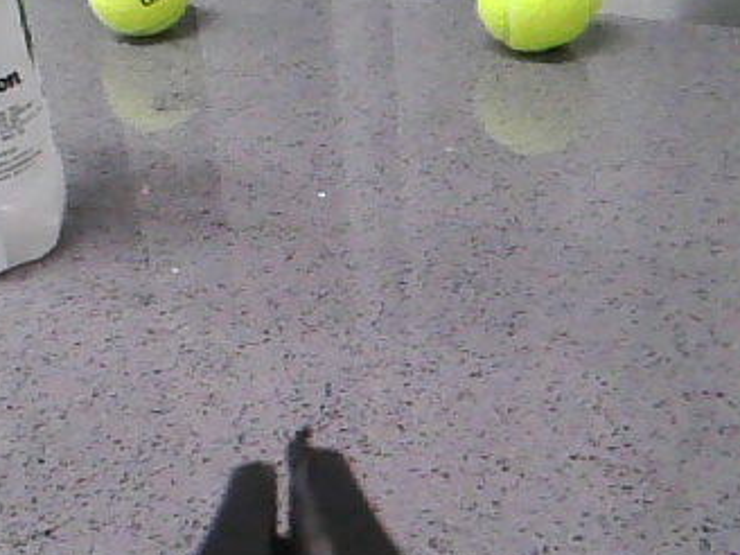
What's the distance to the surface at <508, 465> from the camera position?

36.4 cm.

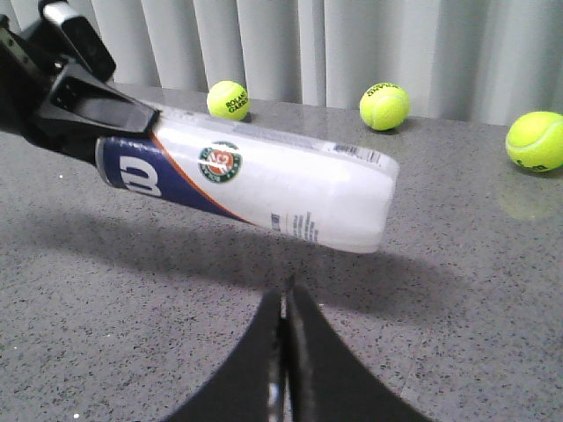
What's the distance to the surface at <70, 354> from the camera position?

32.8 cm.

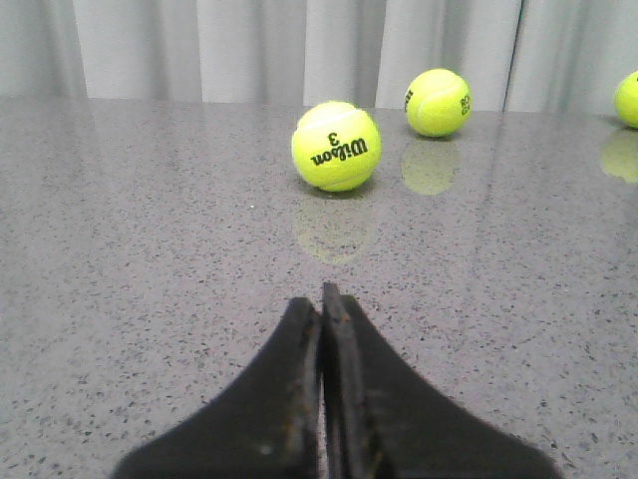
What's the distance to the surface at <46, 25> from the camera position?

64.5 cm.

